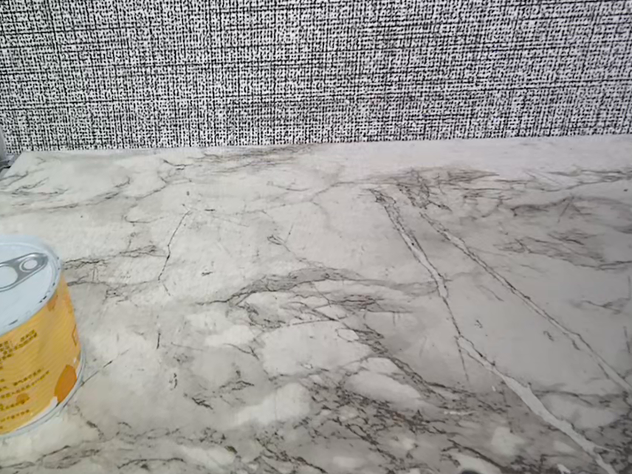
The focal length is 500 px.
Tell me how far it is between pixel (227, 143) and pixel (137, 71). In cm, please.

Just about 11.2 centimeters.

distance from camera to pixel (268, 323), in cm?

28.9 centimeters from the camera.

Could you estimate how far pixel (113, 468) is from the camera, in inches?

The depth is 8.3 inches.

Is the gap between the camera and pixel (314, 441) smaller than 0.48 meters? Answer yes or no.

yes

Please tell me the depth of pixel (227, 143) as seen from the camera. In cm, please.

Around 49.8 centimeters.

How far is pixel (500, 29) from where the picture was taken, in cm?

49.4 centimeters from the camera.

